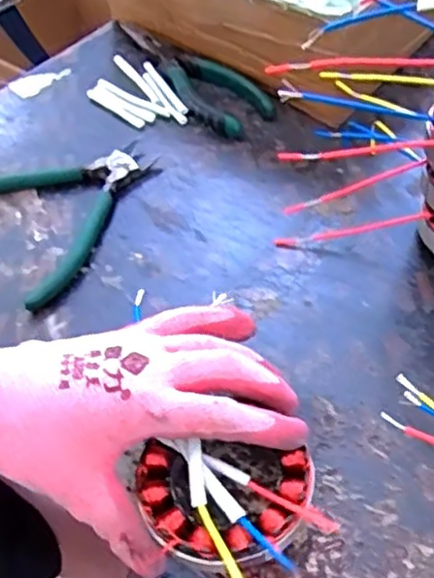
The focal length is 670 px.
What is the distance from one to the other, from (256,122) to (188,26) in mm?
94

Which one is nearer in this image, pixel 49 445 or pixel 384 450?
pixel 49 445

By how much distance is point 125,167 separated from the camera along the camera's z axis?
497 millimetres

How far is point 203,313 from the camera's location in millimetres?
368

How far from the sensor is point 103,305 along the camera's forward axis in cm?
44.0

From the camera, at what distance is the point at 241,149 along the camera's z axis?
517 mm

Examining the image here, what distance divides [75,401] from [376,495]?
0.164 metres

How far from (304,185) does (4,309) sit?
0.219 m

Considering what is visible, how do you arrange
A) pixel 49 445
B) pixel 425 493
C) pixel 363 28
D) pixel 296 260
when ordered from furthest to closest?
pixel 363 28 > pixel 296 260 > pixel 425 493 > pixel 49 445

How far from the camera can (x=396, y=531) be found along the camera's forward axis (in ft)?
1.081

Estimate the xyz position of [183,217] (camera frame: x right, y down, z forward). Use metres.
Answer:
(-0.020, -0.048, 0.479)

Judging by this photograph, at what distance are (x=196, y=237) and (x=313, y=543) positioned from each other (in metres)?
0.224

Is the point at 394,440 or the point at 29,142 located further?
the point at 29,142

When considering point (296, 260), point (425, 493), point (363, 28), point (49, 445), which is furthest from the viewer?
point (363, 28)

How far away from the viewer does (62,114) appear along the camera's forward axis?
55.4 centimetres

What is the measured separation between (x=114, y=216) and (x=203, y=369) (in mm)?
185

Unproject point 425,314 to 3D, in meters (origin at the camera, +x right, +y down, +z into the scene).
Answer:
(0.134, 0.016, 0.413)

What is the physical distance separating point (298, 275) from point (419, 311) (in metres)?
0.083

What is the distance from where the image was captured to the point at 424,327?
0.407m

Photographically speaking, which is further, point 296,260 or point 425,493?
point 296,260

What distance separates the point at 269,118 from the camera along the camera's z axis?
534mm

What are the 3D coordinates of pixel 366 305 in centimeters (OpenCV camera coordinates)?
(9.7, 1.0, 42.5)

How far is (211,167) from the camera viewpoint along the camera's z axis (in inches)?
20.05
